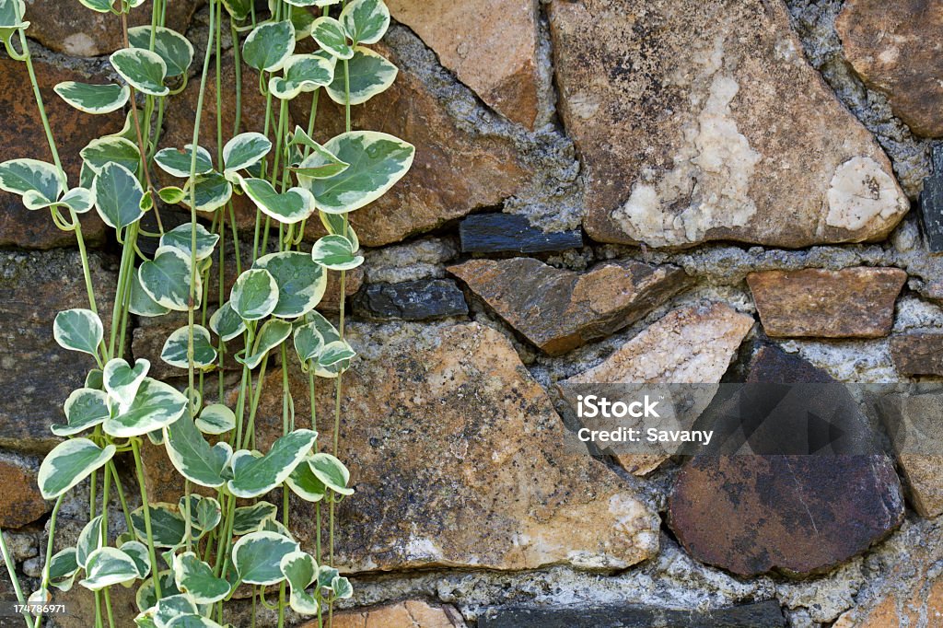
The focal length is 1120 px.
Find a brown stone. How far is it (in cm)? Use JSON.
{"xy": [460, 459], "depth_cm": 67.1}
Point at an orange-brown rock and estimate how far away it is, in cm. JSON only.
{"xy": [568, 297], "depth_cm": 67.3}
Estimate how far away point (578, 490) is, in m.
0.669
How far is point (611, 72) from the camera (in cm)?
67.0
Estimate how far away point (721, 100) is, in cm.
66.3
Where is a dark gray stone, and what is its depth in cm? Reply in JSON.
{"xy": [636, 618], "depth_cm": 65.7}
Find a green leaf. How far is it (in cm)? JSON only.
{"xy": [362, 170], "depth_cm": 63.3}
